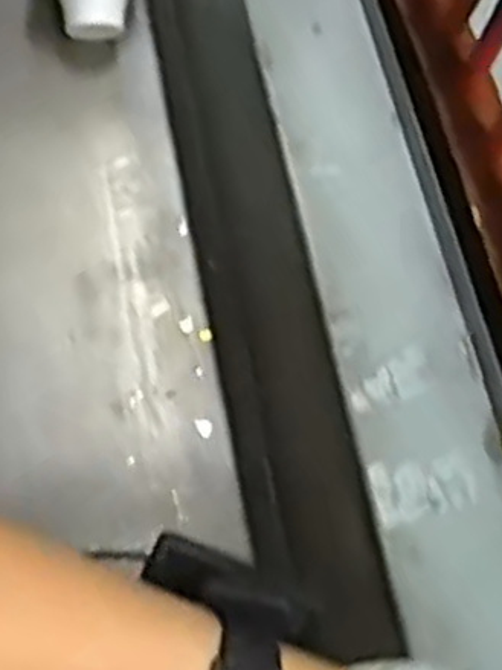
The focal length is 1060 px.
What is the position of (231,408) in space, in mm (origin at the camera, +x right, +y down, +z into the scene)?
(-15, 51, 791)

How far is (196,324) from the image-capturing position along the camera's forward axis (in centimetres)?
82.2

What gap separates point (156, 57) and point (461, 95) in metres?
0.33

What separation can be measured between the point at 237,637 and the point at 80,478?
0.40 metres

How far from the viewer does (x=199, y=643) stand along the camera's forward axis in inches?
15.00

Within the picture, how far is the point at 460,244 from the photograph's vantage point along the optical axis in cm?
68.0

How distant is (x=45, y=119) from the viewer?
878 mm

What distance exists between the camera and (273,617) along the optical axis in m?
0.41

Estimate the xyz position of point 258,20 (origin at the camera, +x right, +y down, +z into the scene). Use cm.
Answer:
(0.6, -22.4, 73.5)

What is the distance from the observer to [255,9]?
29.21 inches

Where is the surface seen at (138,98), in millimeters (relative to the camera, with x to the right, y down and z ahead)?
(-98, -204, 895)

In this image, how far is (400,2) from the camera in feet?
2.46

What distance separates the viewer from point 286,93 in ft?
2.31

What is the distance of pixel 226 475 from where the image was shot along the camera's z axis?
773 millimetres
